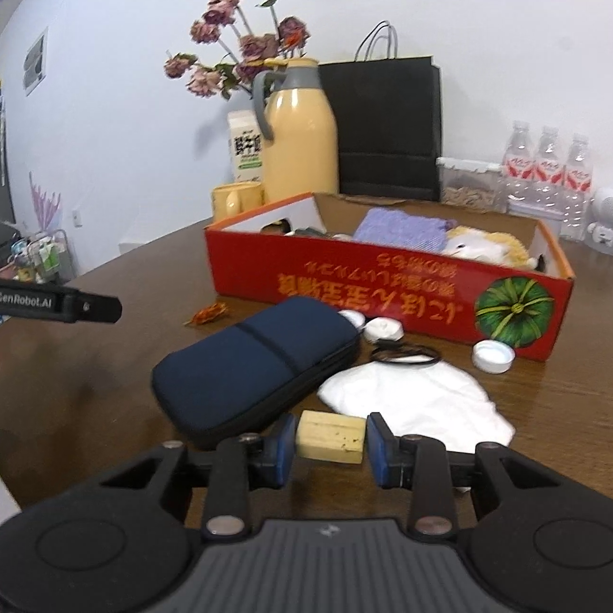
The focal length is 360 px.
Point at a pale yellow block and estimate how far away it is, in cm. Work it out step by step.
Position in the image: (334, 438)
Endpoints: (327, 461), (333, 413)
Size in pixels = √((333 - 327)² + (461 - 413)²) = 48 px
Real size ≈ 2.0 cm
Distance from the camera = focal length · real size / size in pixels = 360 · 2.0 / 48 = 15.0 cm
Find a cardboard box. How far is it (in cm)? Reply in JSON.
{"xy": [439, 296], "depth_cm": 25.5}
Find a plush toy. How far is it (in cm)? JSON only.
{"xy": [498, 248], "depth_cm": 28.5}
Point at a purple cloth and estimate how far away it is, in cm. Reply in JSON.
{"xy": [384, 227], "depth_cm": 34.9}
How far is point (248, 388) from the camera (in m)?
0.19
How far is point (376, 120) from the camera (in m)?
0.58
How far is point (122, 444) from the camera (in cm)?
18.4
